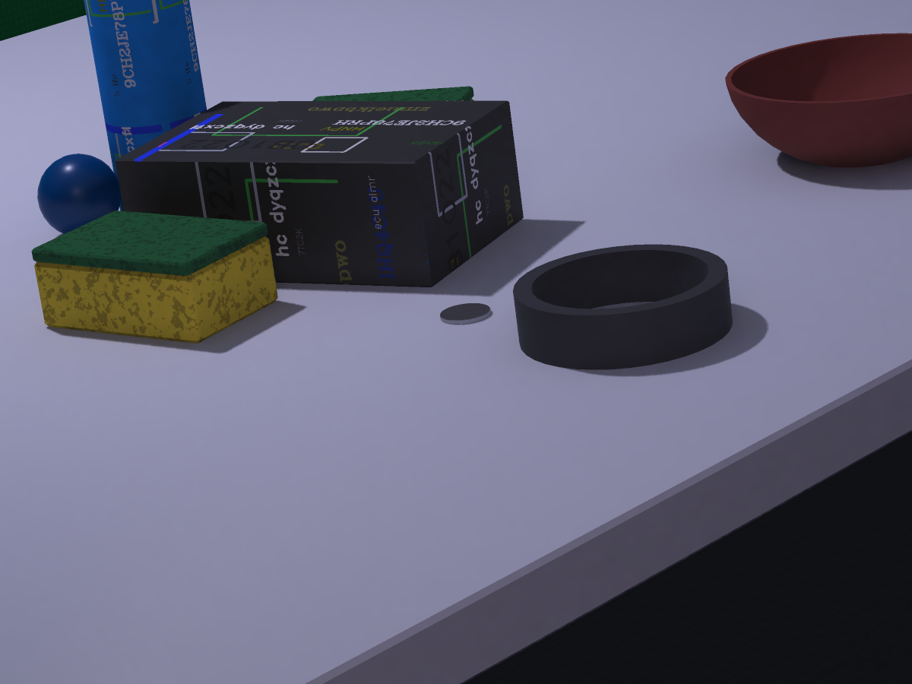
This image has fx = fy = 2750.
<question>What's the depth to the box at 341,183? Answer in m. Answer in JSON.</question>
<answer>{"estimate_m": 1.27}</answer>
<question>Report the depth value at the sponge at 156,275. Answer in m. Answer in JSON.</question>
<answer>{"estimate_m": 1.23}</answer>
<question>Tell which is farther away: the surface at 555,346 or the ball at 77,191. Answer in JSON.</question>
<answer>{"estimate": "ball at 77,191"}</answer>
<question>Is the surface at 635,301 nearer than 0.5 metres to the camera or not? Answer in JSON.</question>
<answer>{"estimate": false}</answer>
